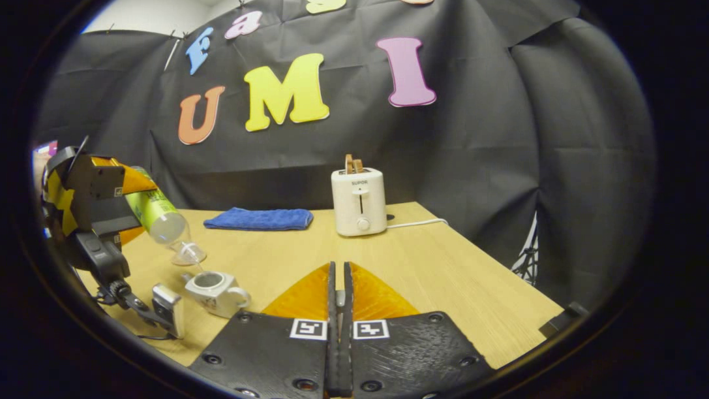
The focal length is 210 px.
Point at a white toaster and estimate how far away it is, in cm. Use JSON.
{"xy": [357, 187], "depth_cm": 46.6}
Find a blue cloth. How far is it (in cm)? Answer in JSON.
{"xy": [238, 219], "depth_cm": 58.9}
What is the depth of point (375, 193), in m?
0.469
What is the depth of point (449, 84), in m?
0.582
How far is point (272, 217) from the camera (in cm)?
61.9
